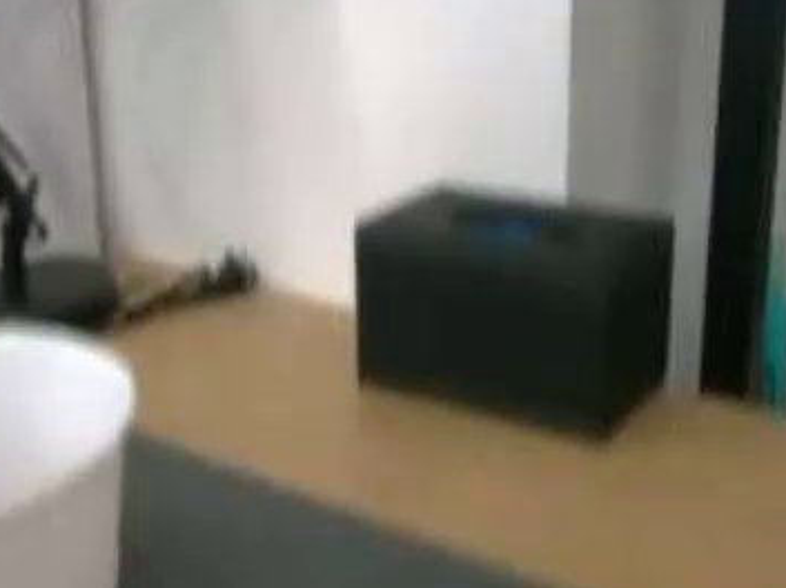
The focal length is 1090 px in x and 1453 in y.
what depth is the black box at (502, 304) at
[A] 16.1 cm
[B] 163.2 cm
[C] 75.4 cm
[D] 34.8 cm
[C] 75.4 cm
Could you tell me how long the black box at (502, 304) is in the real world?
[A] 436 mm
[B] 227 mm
[B] 227 mm
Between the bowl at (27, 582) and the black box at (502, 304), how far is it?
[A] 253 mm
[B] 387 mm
[B] 387 mm
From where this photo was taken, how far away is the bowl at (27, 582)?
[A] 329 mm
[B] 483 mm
[B] 483 mm
